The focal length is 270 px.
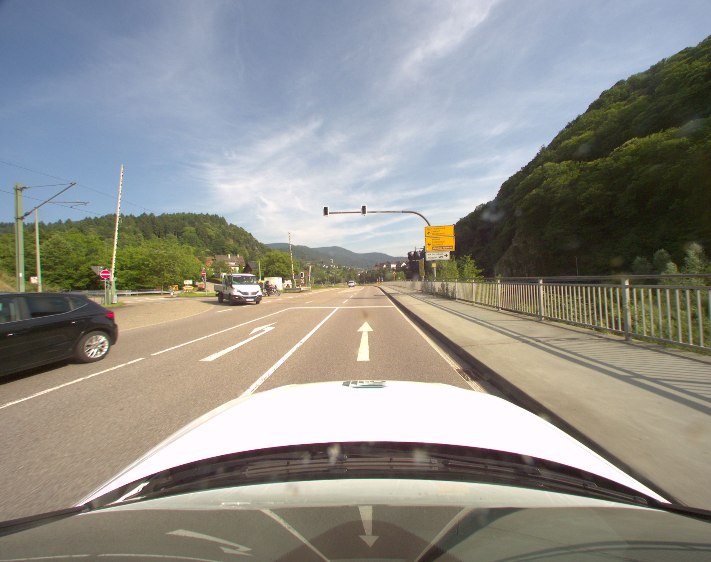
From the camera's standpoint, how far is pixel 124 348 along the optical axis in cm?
596

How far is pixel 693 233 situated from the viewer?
52.3 meters

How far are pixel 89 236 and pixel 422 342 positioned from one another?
3650 inches

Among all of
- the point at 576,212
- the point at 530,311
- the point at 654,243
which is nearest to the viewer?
the point at 530,311

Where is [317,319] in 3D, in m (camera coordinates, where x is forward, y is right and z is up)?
(10.98, -1.79, -1.61)

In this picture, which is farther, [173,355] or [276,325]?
[276,325]

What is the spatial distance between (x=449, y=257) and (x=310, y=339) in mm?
15587

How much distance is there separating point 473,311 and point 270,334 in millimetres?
7451

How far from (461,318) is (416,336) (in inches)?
94.5

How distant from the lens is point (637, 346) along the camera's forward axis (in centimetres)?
460

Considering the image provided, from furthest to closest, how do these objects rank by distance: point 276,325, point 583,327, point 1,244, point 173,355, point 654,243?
point 654,243, point 1,244, point 276,325, point 583,327, point 173,355

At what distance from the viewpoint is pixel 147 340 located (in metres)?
7.32

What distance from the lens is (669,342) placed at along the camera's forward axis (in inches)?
202

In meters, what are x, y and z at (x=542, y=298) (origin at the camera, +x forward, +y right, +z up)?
(7.40, 5.07, -0.52)

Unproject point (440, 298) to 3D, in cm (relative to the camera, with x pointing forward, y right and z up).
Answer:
(1676, 501, -116)

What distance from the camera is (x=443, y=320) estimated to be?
8.52 metres

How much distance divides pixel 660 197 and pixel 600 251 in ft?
74.9

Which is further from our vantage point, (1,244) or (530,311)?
(1,244)

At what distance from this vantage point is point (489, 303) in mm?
10585

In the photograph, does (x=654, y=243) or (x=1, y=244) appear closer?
(x=1, y=244)

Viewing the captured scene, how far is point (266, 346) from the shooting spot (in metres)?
6.39

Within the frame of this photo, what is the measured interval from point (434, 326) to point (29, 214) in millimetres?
22951

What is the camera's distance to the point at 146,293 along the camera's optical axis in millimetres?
53955
